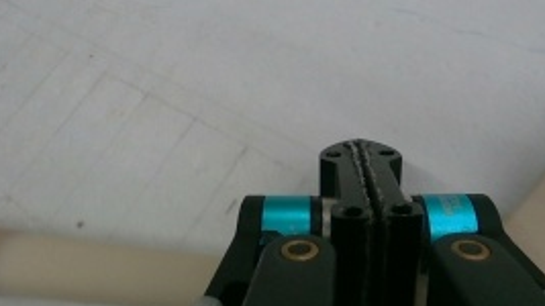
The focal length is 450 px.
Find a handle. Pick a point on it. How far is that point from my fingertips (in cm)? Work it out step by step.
Where the fingertips would meet: at (345, 187), depth ≈ 11.2 cm
Handle: at (31, 264), depth ≈ 11.9 cm
Ahead = object depth - fingertip depth = 11.9 - 11.2 = 0.7 cm
Right of the fingertips ≈ -8.4 cm
Down from the fingertips ≈ 2.1 cm
Straight-line distance = sqrt(ahead^2 + right^2 + down^2) = sqrt(0.7^2 + (-8.4)^2 + 2.1^2) = 8.7 cm
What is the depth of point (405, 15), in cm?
13.2
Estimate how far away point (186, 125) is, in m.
0.131
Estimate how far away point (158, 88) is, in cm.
13.8
